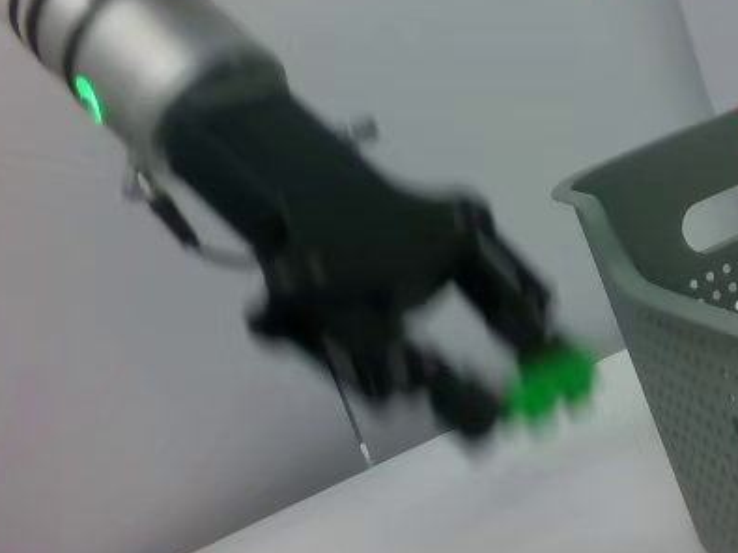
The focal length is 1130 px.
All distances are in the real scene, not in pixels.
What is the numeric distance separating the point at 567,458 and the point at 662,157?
23.6 cm

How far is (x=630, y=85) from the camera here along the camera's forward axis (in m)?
0.850

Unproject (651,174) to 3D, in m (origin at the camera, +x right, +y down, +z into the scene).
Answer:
(0.137, -0.049, 0.540)

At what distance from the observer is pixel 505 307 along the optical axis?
420 mm

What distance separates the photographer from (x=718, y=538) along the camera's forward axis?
1.622 feet

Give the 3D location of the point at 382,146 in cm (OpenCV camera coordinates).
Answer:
(0.9, -9.7, 83.9)

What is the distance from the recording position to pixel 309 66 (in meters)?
0.822

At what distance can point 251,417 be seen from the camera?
0.820 m

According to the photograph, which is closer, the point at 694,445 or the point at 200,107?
the point at 200,107

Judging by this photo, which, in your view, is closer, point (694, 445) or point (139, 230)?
point (694, 445)

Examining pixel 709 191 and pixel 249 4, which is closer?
pixel 709 191

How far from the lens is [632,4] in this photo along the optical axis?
839mm

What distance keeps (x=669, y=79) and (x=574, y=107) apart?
7.8 centimetres

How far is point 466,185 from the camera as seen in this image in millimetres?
851

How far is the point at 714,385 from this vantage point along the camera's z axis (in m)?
0.413

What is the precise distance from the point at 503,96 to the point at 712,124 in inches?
12.18

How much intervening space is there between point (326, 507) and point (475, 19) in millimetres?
366

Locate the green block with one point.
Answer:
(552,382)
